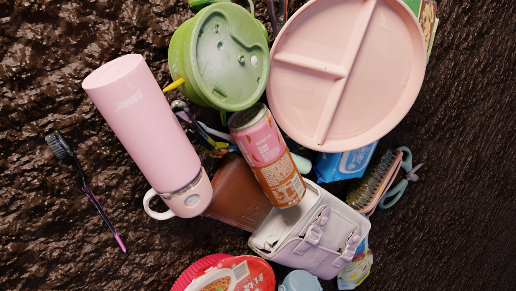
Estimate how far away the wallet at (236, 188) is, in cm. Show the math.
Opposite edges: (243, 159), (222, 222)
Real span across the view ≈ 9.8 cm
Apparent span = sqrt((243 - 222)^2 + (222 - 159)^2) = 66 px
Focal length ≈ 370 px
Depth = focal length * real span / apparent span = 370 * 9.8 / 66 = 54.9 cm
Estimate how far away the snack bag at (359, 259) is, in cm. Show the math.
Opposite edges: (367, 234), (338, 289)
Real span across the view ≈ 13.3 cm
Apparent span = sqrt((367 - 338)^2 + (289 - 234)^2) = 62 px
Depth = focal length * real span / apparent span = 370 * 13.3 / 62 = 79.4 cm
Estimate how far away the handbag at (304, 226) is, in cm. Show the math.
Opposite edges: (271, 209), (350, 262)
Real span across the view ≈ 16.4 cm
Apparent span = sqrt((350 - 271)^2 + (262 - 209)^2) = 95 px
Depth = focal length * real span / apparent span = 370 * 16.4 / 95 = 63.9 cm
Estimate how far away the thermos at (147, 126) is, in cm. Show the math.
Opposite edges: (108, 61), (189, 217)
Real span across the view ≈ 19.8 cm
Apparent span = sqrt((189 - 108)^2 + (217 - 61)^2) = 176 px
Depth = focal length * real span / apparent span = 370 * 19.8 / 176 = 41.6 cm
